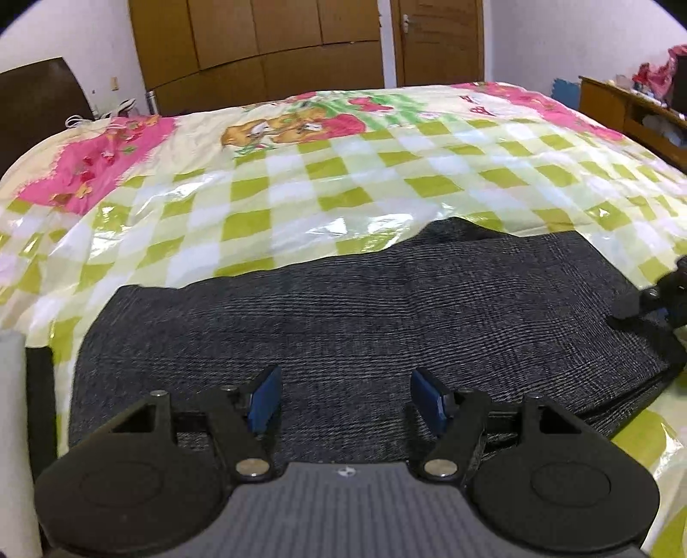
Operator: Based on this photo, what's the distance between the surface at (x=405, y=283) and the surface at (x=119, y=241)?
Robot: 0.385 m
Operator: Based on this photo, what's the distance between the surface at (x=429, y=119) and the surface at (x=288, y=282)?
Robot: 0.508 m
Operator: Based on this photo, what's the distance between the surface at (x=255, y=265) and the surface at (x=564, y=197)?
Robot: 0.397 m
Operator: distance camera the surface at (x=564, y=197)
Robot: 0.344 m
